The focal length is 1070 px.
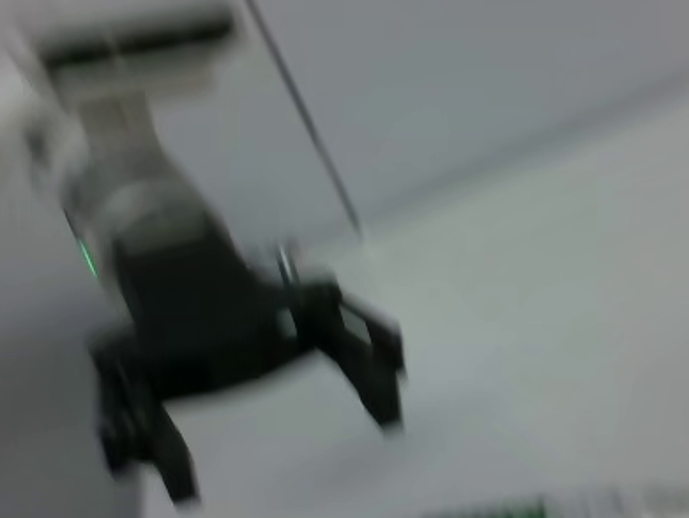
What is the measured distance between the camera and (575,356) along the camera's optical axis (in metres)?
0.647

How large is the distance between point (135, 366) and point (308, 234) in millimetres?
462

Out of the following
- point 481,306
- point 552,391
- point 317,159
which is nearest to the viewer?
point 552,391

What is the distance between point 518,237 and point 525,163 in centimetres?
10.8

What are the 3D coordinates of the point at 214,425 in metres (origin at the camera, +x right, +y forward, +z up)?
(-0.090, 0.751, -0.116)

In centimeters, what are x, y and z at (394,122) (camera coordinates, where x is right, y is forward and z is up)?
(4.1, 87.4, 11.2)

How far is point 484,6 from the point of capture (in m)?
0.844

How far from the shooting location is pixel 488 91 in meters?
0.871

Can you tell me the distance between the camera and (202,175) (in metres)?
0.876

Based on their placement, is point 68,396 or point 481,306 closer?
point 481,306

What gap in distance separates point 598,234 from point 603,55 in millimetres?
178

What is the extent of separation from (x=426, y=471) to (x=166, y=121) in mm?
388

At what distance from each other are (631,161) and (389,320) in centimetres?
24.8

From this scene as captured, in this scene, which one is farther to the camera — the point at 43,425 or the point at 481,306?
the point at 43,425

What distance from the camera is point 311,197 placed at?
2.930ft

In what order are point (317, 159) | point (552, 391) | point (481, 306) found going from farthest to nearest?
1. point (317, 159)
2. point (481, 306)
3. point (552, 391)

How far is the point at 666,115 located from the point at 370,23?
0.876 feet

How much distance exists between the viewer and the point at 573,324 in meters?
0.680

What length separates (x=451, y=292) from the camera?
785mm

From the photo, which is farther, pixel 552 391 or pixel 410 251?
pixel 410 251

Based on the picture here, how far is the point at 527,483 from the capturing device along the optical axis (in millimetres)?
558

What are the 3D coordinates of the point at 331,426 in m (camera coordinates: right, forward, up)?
(-0.008, 0.688, -0.108)

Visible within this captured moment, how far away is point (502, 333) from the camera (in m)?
0.705
